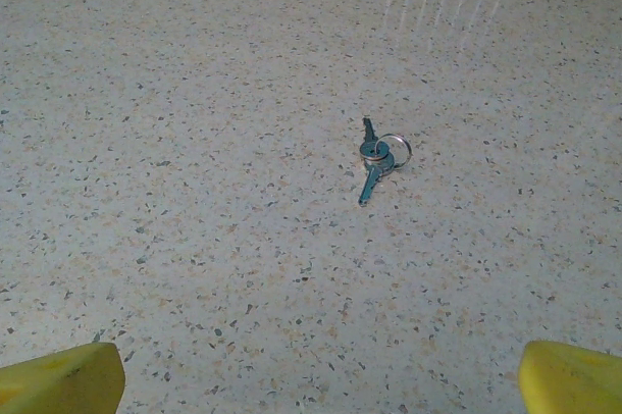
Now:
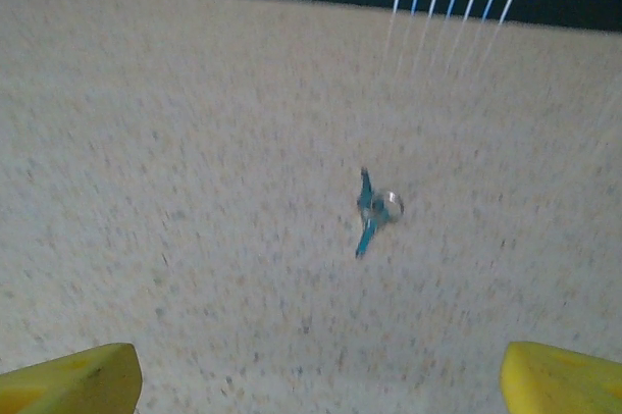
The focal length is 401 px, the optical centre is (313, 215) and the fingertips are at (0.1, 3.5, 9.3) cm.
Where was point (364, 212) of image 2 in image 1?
[367, 161]
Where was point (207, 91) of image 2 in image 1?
[197, 45]
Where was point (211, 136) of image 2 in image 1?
[200, 87]
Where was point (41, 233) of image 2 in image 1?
[12, 183]
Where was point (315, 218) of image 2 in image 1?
[314, 167]
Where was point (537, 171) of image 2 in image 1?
[553, 121]
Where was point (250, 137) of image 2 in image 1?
[242, 87]
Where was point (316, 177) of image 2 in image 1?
[314, 127]
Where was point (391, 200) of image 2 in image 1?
[397, 145]
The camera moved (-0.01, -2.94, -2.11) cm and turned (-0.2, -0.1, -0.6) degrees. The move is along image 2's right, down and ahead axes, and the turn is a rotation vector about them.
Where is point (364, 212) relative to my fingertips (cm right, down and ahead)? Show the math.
Match in image 1: (367, 161)
Lens distortion: small
Corrected for the turn = (367, 161) rotated by (0.2, 0.1, 0.6) degrees = (368, 160)
Parallax in y = 160 - 212 = -52 px
Pixels from centre = 160 - 215 = -55 px
Depth = (focal length × move down - pixels from centre × move ahead) / parallax = (401 × (-2.94) - (-55) × (-2.11)) / (-52) = (-1178.94 - 116.05) / (-52) = -1294.99 / (-52) = 24.9 cm
Right of the camera = (x - centre x) × depth / focal length = (364 - 313) × 24.9 / 401 = 3.2 cm
Down from the camera = (y - centre y) × depth / focal length = (212 - 215) × 24.9 / 401 = -0.2 cm
Offset = (right, down, depth) - fingertips = (3.2, -0.2, 24.9) - (0.1, 3.5, 9.3) = (3.1, -3.7, 15.6) cm
Between the fingers? no
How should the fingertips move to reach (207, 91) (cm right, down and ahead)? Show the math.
Match in image 1: (197, 45)
Lens distortion: small
Corrected for the turn = (197, 45) rotated by (0.2, 0.1, 0.6) degrees = (199, 42)
Parallax in y = 42 - 91 = -49 px
Pixels from centre = 42 - 215 = -173 px
Depth = (focal length × move down - pixels from centre × move ahead) / parallax = (401 × (-2.94) - (-173) × (-2.11)) / (-49) = (-1178.94 - 365.03) / (-49) = -1543.97 / (-49) = 31.5 cm
Right of the camera = (x - centre x) × depth / focal length = (207 - 313) × 31.5 / 401 = -8.3 cm
Down from the camera = (y - centre y) × depth / focal length = (91 - 215) × 31.5 / 401 = -9.7 cm
Offset = (right, down, depth) - fingertips = (-8.3, -9.7, 31.5) - (0.1, 3.5, 9.3) = (-8.4, -13.2, 22.2) cm
Between the fingers? no
